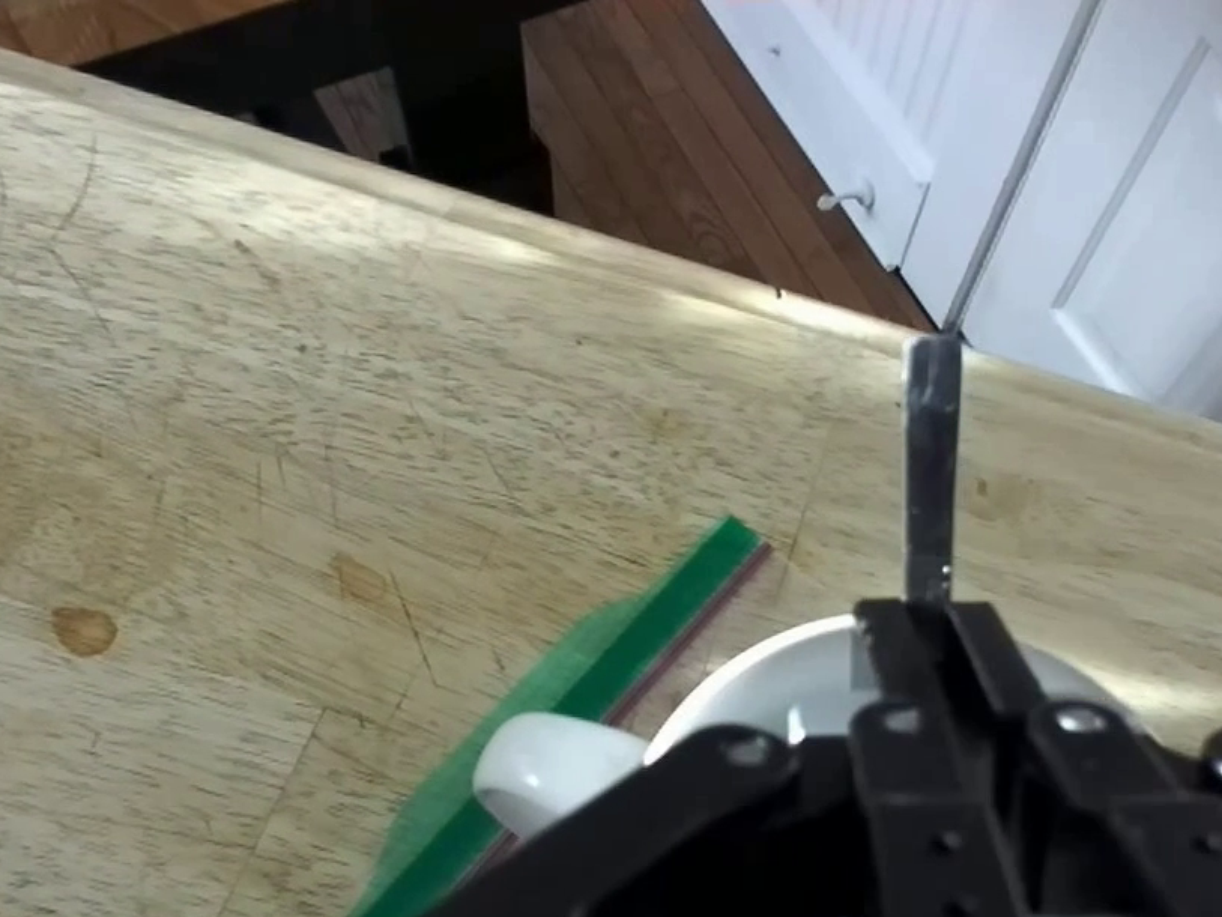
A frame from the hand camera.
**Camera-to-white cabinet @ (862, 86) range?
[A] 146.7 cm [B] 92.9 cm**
[A] 146.7 cm

